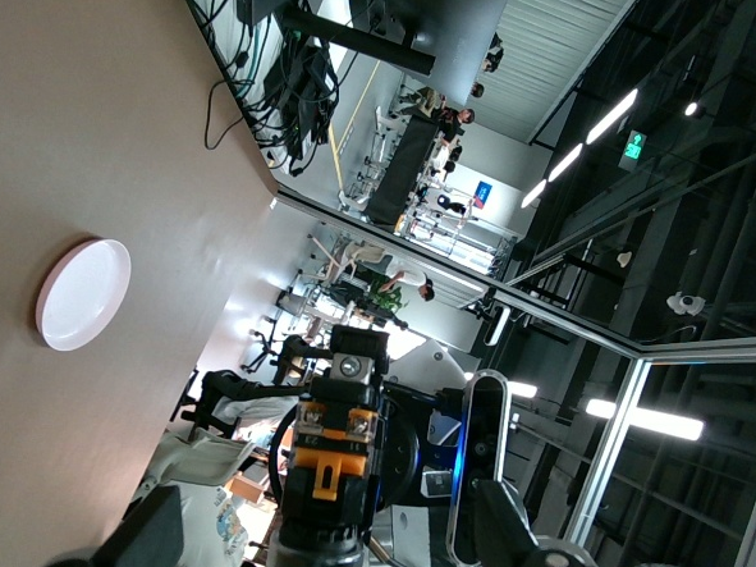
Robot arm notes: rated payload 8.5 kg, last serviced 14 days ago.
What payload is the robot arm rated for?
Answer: 8.5 kg
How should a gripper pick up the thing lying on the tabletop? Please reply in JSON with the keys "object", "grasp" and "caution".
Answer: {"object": "pale plate", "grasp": "pinch it by the rim", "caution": "grip gently and keep it level"}
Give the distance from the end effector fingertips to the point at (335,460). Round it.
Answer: About 0.12 m.
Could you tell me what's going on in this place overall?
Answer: This is a sideways view of a busy indoor workspace with robot equipment in the foreground beside a mostly bare tabletop. Several people, desks and chairs are in the background. Bright strip lights hang from a dark ceiling, and a tangle of cables runs near the table's edge.
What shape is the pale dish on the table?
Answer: Round
